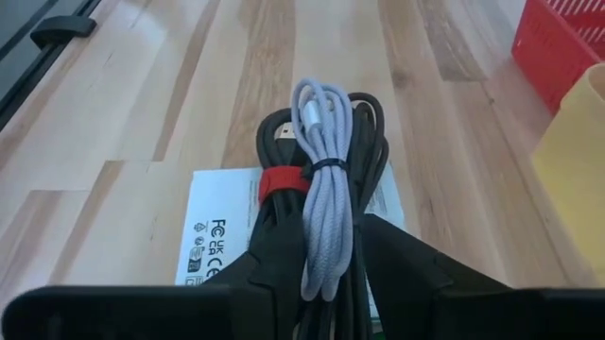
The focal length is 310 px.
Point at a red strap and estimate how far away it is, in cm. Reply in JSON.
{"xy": [282, 178], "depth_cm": 14.1}
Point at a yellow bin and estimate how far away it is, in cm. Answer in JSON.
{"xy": [570, 152], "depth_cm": 18.1}
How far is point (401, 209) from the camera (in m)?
0.162
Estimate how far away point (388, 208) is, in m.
0.162
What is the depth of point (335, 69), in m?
0.278
